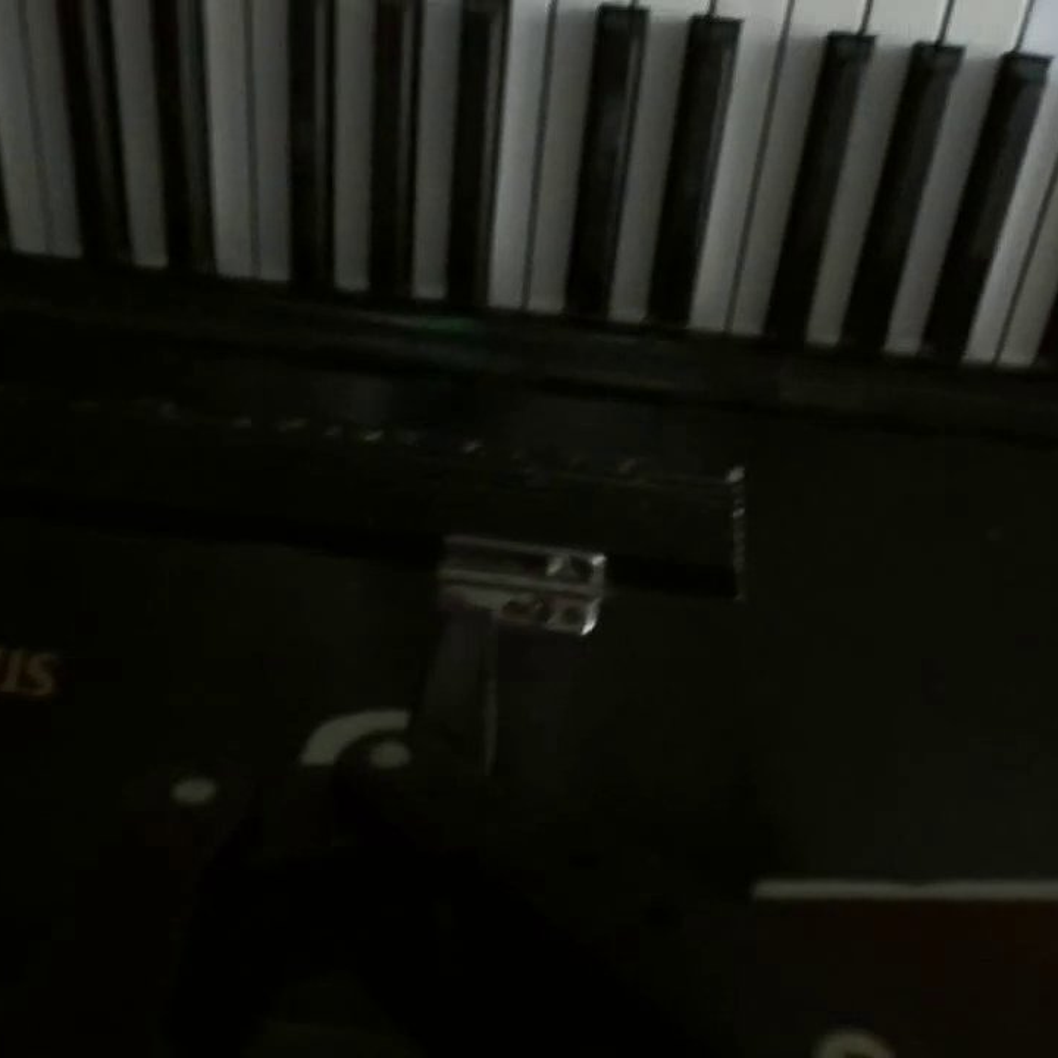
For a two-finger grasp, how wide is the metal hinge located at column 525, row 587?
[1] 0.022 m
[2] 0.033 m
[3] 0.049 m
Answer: 1
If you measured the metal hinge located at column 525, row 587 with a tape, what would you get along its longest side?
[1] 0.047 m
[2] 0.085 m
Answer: 1
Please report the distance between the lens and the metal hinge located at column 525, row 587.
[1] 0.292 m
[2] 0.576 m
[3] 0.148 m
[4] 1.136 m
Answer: 1
